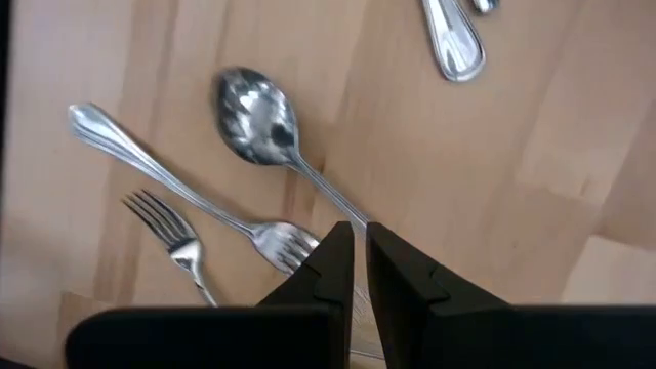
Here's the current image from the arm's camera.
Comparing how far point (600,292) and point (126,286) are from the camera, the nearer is point (600,292).
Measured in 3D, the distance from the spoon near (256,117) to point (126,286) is 0.139 m.
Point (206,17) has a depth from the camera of 0.177 m.
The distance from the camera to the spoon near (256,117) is 0.175 m.
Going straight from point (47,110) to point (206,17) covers 0.112 m.
